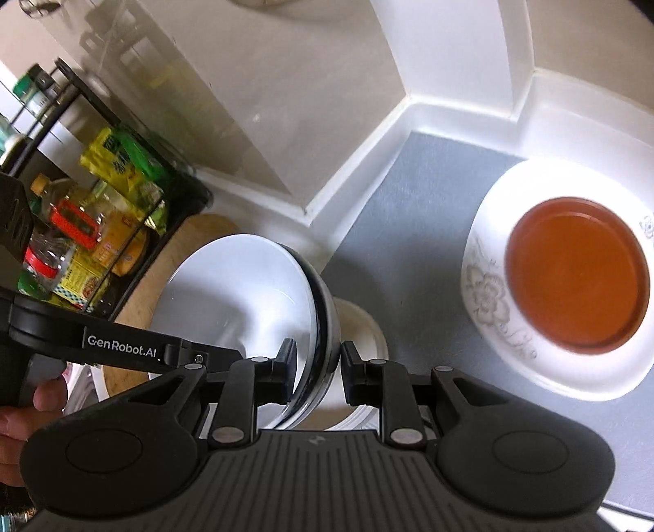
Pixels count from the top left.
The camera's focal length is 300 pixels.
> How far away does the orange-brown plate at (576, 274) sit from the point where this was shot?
The depth is 202mm.
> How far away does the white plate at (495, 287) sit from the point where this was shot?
The depth is 231mm.
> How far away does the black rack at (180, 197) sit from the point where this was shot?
The depth is 518mm.
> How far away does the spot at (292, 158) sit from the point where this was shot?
The depth is 288mm.
